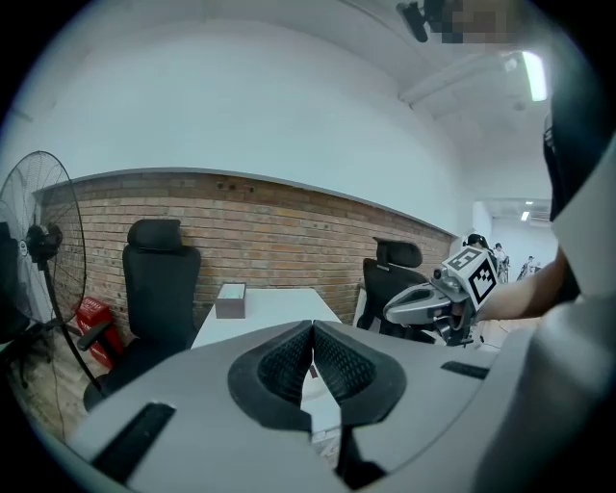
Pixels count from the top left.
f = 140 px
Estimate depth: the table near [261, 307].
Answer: 69.7 centimeters
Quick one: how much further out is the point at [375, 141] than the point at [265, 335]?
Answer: 88.0 centimeters
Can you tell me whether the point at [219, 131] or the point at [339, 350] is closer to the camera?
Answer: the point at [339, 350]
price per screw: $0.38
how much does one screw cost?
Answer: $0.38
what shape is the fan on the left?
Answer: round
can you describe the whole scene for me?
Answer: it's an indoor room with a wall that's brick below and white above, and a white table with a box on it stands in front of it. there are black office chairs on both sides and a standing fan on the left. on the right there's a person's arm by a gripper with a black and white marker, and more people are far in the background.
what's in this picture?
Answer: a fisheye view from a gripper of a room with a white table, black office chairs, a standing fan and a brick wall, with someone's arm near another gripper on the right.
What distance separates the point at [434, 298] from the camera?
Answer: 18.9 centimeters
